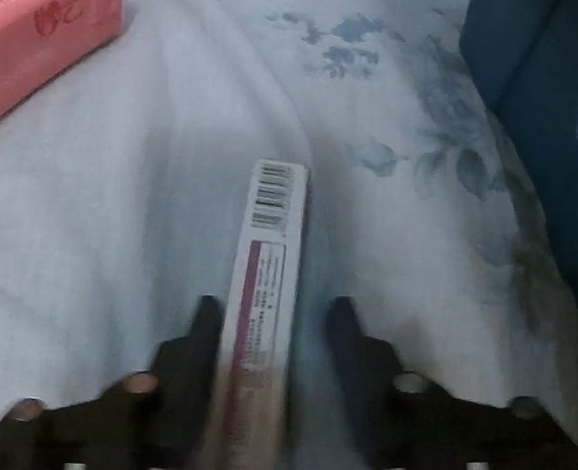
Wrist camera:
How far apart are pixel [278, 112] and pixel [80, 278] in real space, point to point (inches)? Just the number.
4.3
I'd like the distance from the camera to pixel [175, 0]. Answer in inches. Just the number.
8.5
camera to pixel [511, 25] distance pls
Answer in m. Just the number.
0.139
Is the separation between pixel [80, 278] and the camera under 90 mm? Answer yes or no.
No.
